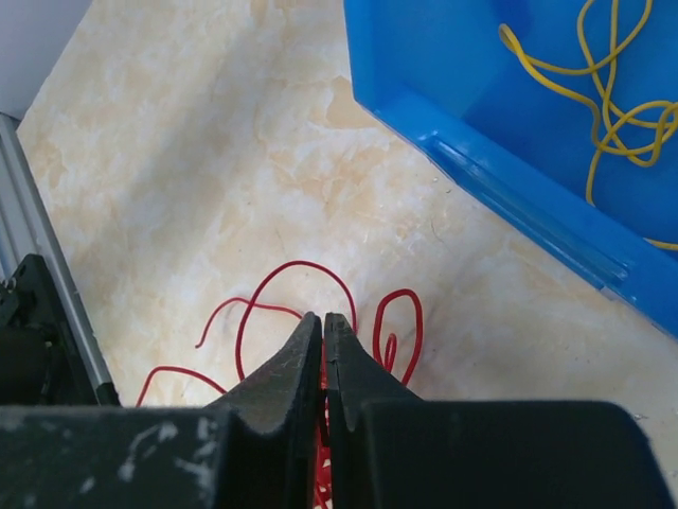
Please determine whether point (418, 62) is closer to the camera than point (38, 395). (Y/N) Y
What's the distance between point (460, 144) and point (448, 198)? 5.9cm
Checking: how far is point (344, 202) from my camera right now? 23.9cm
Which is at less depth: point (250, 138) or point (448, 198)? point (448, 198)
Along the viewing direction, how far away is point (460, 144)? 15.3cm
